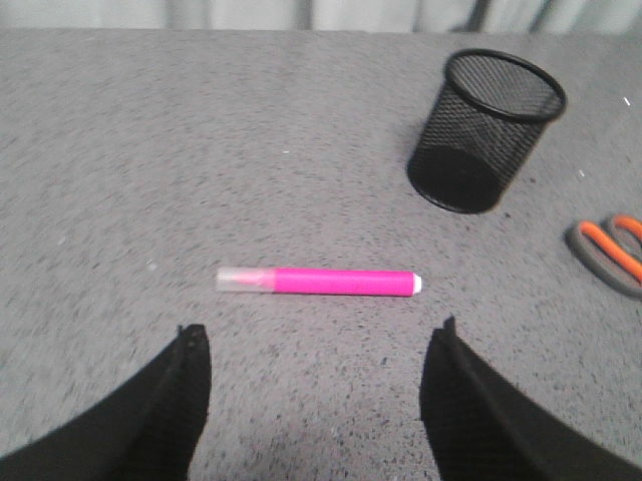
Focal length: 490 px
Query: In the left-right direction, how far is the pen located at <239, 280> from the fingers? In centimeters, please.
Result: left 4.8
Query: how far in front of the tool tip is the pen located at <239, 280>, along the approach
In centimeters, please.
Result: 17.6
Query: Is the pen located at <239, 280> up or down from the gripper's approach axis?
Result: down
